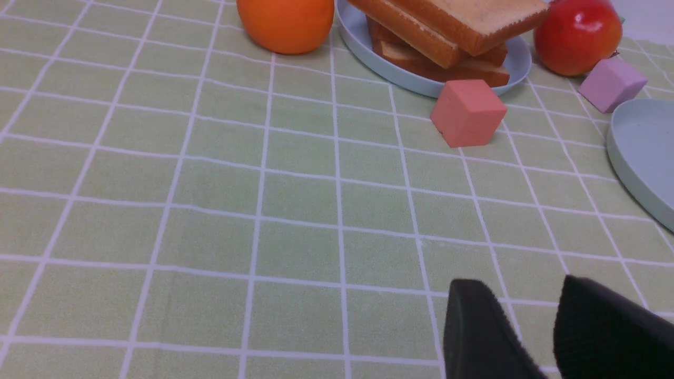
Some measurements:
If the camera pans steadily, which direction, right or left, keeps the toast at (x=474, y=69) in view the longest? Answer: right
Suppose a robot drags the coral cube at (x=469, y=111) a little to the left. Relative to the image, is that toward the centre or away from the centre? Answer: toward the centre
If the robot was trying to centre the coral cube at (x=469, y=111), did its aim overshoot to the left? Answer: yes
